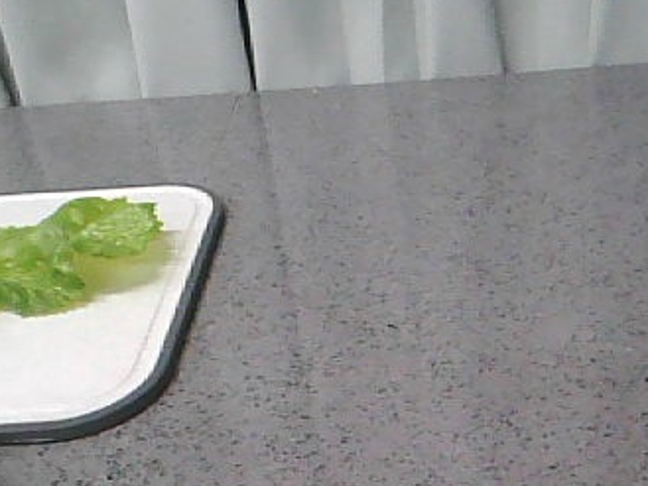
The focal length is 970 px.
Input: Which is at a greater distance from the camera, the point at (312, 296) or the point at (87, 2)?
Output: Seen from the camera, of the point at (312, 296) and the point at (87, 2) the further one is the point at (87, 2).
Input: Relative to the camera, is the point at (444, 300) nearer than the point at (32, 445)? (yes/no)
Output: No
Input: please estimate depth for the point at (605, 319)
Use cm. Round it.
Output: In this image, the depth of the point at (605, 319) is roughly 46 centimeters.
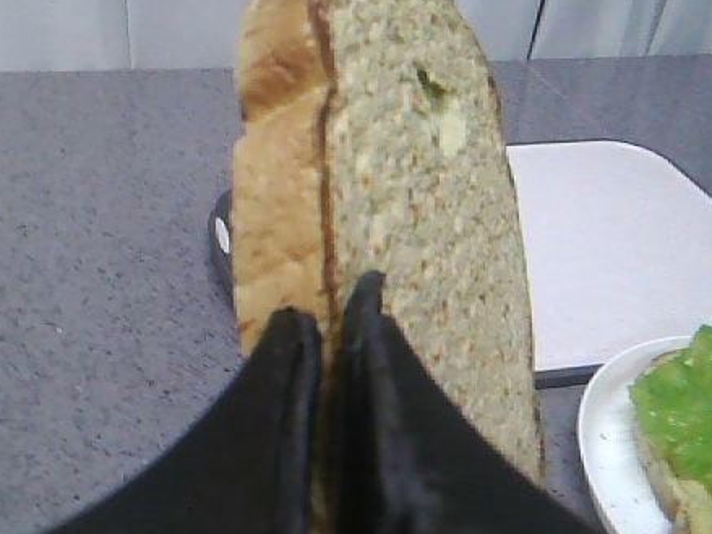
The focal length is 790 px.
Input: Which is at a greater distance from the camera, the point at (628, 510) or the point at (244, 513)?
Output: Seen from the camera, of the point at (628, 510) and the point at (244, 513) the further one is the point at (628, 510).
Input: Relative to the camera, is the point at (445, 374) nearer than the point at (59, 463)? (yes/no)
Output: Yes
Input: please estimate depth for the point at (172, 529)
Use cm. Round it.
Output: In this image, the depth of the point at (172, 529) is roughly 6 centimeters.
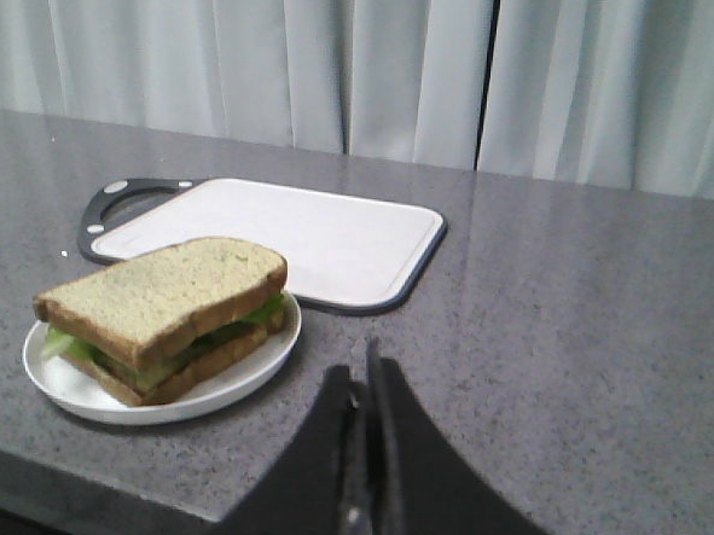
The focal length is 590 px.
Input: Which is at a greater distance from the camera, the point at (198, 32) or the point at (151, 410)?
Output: Seen from the camera, of the point at (198, 32) and the point at (151, 410) the further one is the point at (198, 32).
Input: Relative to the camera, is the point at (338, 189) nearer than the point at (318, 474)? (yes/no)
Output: No
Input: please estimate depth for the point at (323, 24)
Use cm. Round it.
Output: In this image, the depth of the point at (323, 24) is roughly 81 centimeters.
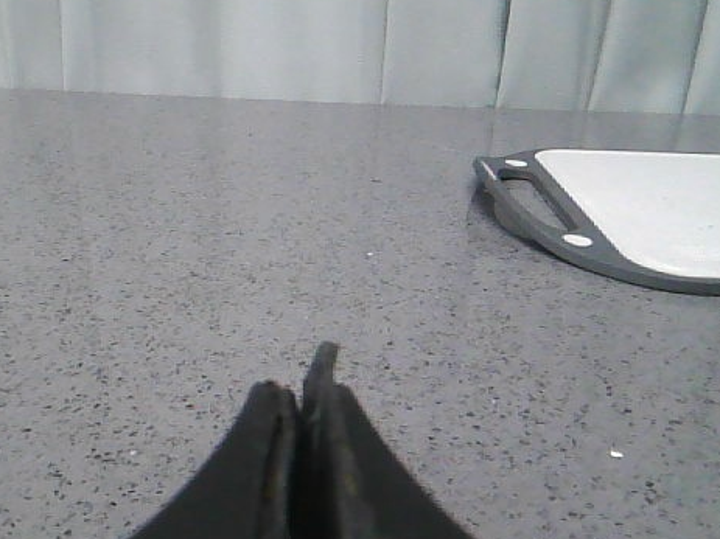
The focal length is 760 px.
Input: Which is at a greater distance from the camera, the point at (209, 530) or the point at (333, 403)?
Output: Seen from the camera, of the point at (209, 530) and the point at (333, 403) the further one is the point at (333, 403).
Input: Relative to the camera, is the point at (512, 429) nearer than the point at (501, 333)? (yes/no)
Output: Yes
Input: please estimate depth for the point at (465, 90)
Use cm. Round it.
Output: In this image, the depth of the point at (465, 90) is roughly 77 centimeters.
